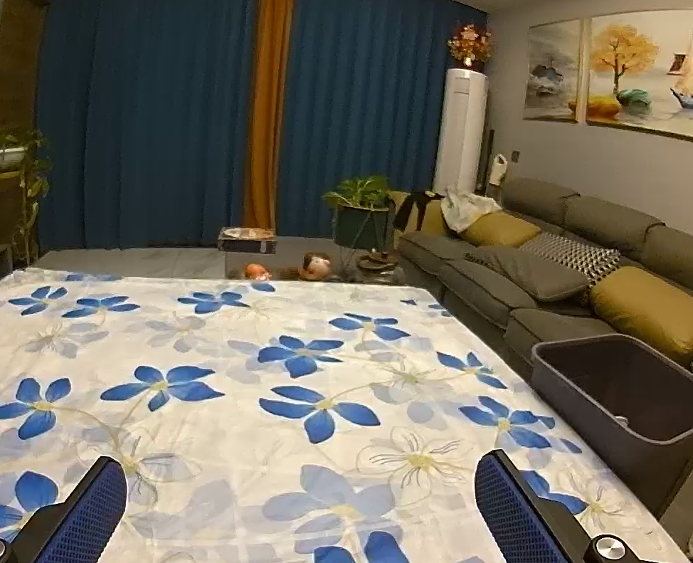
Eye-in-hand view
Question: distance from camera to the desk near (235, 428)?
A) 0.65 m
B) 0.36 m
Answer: B)

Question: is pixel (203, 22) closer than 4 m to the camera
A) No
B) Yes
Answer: B)

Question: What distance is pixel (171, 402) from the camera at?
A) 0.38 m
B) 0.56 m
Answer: A)

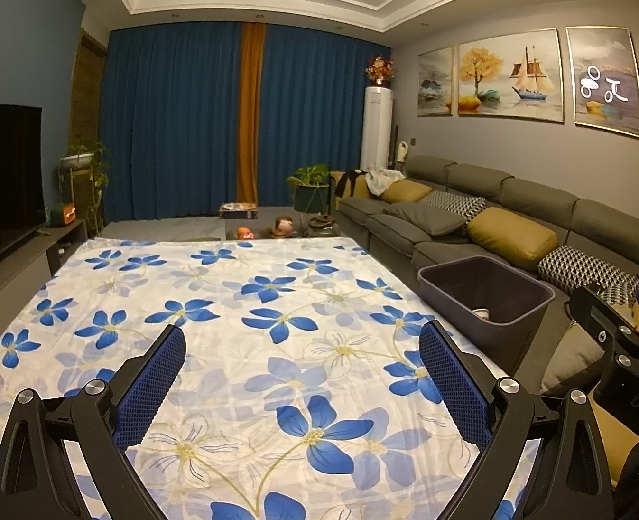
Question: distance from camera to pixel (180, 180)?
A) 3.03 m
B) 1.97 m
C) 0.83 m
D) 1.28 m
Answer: A)

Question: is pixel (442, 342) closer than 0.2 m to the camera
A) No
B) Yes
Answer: B)

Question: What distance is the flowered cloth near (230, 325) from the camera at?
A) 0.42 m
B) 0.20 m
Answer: A)

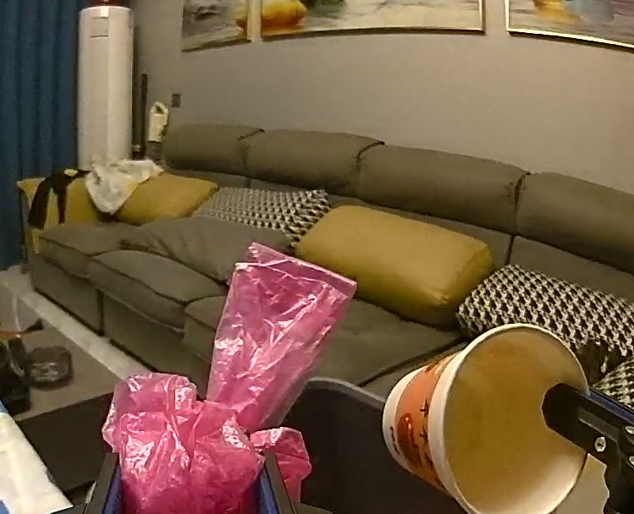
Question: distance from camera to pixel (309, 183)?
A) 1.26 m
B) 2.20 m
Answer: B)

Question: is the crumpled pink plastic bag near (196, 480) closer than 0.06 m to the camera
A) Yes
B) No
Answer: B)

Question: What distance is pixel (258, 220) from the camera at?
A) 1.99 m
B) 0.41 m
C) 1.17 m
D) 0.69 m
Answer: A)

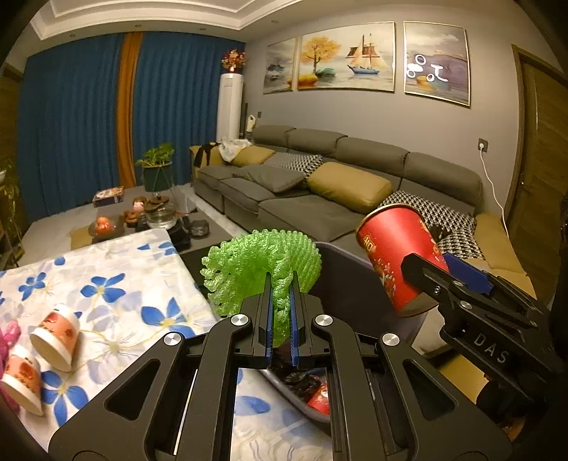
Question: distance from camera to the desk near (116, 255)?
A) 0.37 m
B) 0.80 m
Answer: A)

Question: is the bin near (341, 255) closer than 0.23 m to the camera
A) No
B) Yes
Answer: A)

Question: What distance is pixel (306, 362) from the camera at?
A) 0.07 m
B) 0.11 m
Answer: A)

